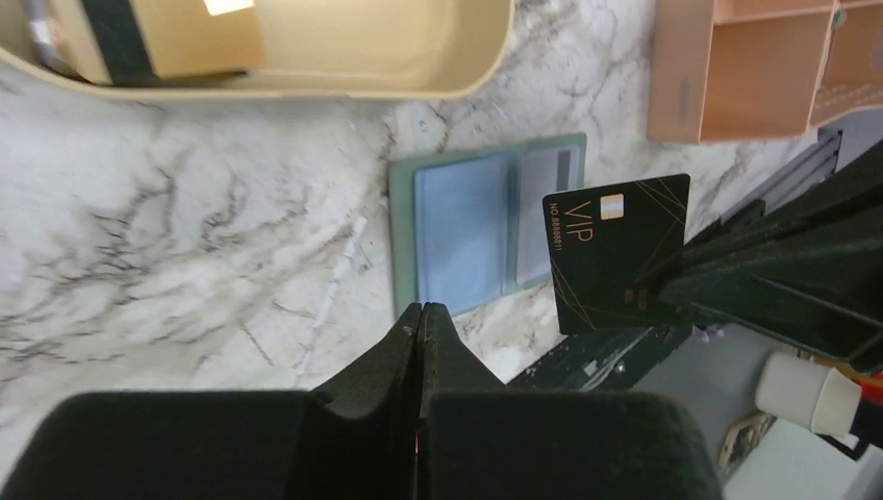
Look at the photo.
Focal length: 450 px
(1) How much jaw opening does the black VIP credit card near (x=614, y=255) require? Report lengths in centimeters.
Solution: 5.3 cm
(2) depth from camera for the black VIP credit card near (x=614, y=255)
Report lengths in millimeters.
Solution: 192 mm
